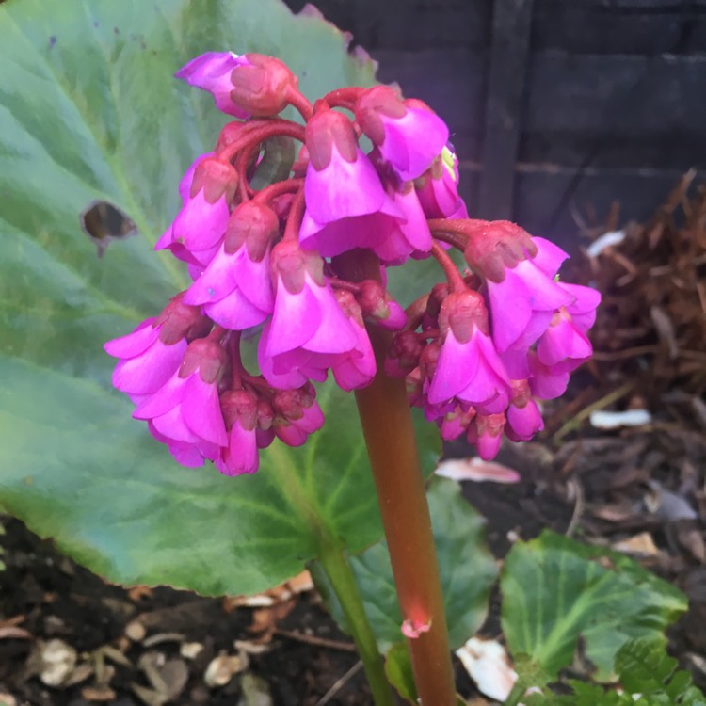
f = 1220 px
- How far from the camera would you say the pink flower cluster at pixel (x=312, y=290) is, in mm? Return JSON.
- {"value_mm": 198}
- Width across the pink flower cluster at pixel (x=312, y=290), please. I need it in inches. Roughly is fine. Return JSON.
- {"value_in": 3}
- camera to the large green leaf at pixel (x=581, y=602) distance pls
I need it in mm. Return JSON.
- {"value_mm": 379}
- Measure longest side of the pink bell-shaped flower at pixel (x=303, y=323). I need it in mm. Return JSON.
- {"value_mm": 23}
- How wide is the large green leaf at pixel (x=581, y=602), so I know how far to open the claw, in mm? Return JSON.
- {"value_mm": 56}
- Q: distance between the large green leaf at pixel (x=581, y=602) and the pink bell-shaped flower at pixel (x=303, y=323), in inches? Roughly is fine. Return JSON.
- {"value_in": 8}
